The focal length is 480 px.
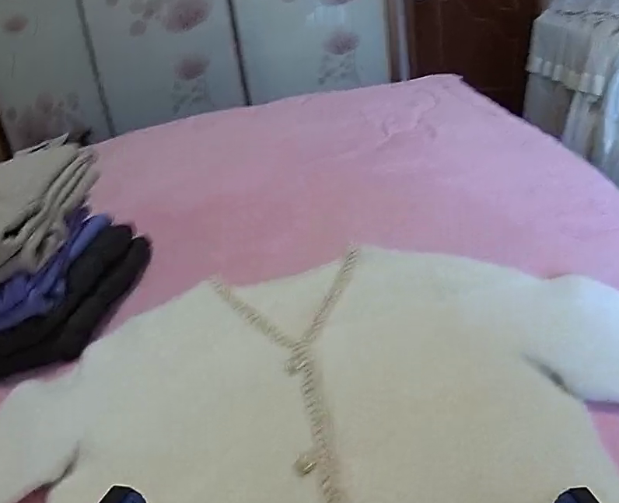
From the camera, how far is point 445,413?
41.0cm

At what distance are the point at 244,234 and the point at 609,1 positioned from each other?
62.45 inches

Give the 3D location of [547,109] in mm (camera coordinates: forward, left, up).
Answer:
(1771, -960, 641)

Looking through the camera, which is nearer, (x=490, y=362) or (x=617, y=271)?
(x=490, y=362)

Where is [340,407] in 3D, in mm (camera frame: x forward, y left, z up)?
(436, -29, -148)

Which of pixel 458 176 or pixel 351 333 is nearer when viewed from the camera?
pixel 351 333

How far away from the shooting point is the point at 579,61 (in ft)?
4.782

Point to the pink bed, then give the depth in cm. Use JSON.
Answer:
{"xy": [347, 172], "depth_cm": 94.0}

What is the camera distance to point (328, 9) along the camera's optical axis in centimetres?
206.0

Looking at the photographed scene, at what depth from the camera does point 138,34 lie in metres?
2.043

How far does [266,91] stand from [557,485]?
86.77 inches

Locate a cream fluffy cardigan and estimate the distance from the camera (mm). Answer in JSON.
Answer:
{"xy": [316, 467], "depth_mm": 379}

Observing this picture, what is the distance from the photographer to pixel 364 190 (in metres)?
0.854

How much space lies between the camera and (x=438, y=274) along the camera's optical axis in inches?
23.17

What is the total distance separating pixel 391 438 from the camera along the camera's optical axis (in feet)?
1.302

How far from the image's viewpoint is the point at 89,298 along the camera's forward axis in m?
0.624

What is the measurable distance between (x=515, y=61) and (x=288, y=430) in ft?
10.070

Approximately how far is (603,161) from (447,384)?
128.3cm

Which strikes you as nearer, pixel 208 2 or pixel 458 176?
pixel 458 176
